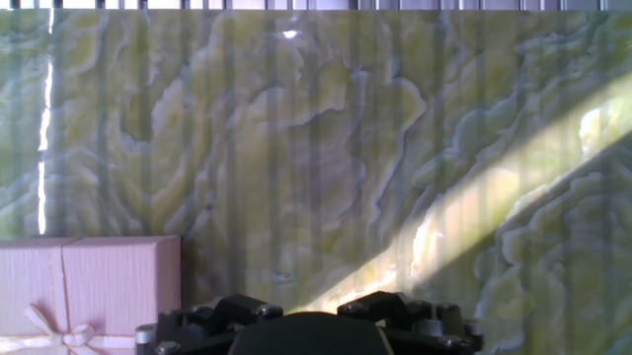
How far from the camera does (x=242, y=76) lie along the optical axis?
0.423 metres

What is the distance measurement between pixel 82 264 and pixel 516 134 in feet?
1.298

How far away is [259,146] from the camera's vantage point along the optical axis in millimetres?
423

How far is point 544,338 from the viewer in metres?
0.429

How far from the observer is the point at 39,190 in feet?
1.372

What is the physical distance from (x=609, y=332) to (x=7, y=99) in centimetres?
61.4

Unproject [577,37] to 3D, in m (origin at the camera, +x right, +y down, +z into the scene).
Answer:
(0.248, -0.130, 0.431)

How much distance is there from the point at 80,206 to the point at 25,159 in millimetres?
68

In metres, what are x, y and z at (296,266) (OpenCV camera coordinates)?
(-0.021, 0.089, 0.424)

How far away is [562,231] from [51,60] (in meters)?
0.509

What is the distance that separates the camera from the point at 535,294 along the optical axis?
42.9cm

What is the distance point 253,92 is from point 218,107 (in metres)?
0.036

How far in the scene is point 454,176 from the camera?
42.7 cm

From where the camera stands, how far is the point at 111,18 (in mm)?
421

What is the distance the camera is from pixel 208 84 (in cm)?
42.2

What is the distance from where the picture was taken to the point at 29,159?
418mm

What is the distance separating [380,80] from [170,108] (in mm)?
201

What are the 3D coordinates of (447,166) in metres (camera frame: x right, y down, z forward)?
(0.123, -0.007, 0.427)
